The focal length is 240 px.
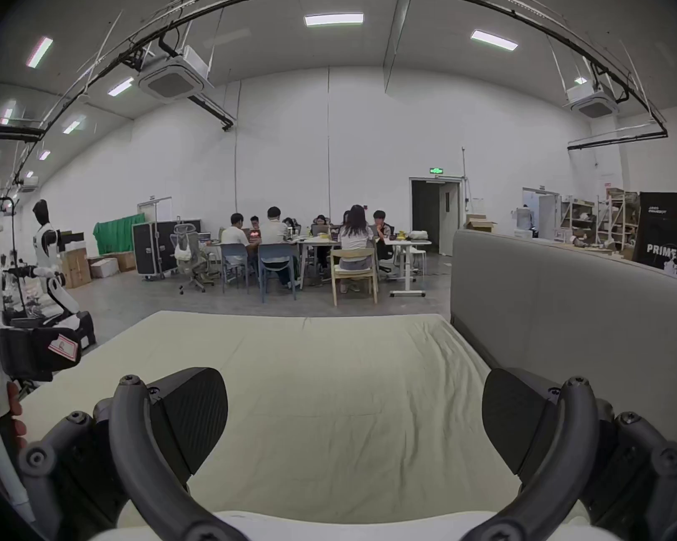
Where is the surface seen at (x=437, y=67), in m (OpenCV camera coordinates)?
(2.745, -5.788, 4.714)

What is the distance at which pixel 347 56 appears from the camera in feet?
15.173

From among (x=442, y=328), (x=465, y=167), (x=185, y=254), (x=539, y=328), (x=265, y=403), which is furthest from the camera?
(x=465, y=167)

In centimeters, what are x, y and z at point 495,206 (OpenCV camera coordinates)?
(451.7, -185.1, 573.0)

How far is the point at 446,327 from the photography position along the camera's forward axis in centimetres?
117.7

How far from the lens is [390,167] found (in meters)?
5.691

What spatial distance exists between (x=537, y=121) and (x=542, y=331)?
9024 mm

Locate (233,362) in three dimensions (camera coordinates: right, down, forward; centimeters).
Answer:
(-46.1, 40.0, 93.1)

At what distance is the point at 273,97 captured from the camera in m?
5.354

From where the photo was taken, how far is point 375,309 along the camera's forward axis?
2868 mm

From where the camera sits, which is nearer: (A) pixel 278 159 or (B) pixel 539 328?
(B) pixel 539 328

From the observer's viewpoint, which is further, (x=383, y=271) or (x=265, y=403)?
(x=383, y=271)

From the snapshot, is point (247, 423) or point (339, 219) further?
point (339, 219)

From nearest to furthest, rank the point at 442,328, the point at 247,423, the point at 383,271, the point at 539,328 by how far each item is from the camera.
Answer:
the point at 539,328, the point at 247,423, the point at 442,328, the point at 383,271

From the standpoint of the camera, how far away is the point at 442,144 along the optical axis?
5457mm

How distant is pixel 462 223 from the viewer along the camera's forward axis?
5.909 metres

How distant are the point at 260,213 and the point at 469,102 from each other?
689.3cm

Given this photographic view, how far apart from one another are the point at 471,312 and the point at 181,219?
25.647 feet

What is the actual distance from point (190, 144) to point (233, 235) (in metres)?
4.985

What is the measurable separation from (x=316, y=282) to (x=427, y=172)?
422.3 cm

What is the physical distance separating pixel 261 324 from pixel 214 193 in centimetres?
619.6

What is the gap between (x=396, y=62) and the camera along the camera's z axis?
4.754m

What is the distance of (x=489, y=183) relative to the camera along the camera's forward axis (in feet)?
18.387
